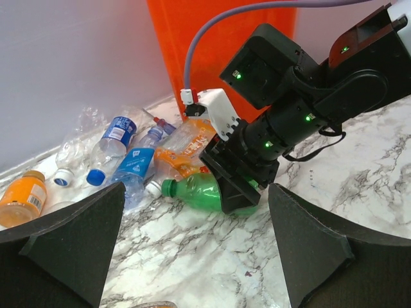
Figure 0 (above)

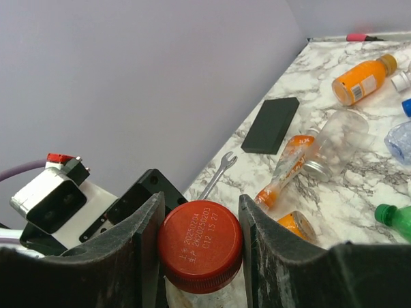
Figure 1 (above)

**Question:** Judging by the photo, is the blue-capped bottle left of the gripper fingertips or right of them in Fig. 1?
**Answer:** Right

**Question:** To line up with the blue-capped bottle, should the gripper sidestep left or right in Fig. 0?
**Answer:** Left

